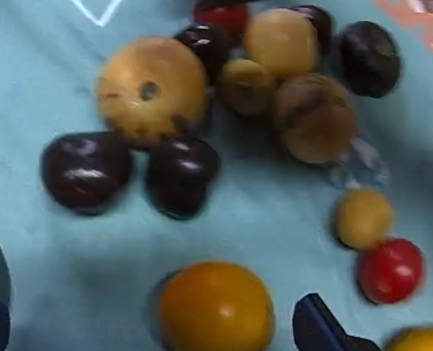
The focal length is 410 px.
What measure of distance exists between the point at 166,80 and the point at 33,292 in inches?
3.77

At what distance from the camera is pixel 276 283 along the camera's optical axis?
0.16 m

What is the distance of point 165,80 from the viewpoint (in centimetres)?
15.3

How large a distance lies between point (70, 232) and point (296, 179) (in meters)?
0.10

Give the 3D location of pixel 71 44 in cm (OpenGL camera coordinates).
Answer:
(-6.9, 6.5, -18.2)

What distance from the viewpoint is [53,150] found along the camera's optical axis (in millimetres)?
137

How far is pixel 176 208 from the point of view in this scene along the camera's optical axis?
152mm

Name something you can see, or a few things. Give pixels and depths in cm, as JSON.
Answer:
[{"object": "round orange fruit", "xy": [215, 310], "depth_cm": 12.6}]

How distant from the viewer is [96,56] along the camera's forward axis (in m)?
0.18

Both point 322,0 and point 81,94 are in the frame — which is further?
point 322,0

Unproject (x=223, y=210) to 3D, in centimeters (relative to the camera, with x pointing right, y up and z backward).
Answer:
(0.3, -1.5, -16.9)

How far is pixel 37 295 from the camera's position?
13.4cm

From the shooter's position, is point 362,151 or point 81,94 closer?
point 81,94

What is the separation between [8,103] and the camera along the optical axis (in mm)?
161

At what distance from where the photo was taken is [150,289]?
148mm

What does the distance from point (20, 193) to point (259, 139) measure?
4.29 inches

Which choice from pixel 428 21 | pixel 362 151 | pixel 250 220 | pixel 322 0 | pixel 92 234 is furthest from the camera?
pixel 428 21

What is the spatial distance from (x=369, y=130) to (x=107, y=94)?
0.14 metres
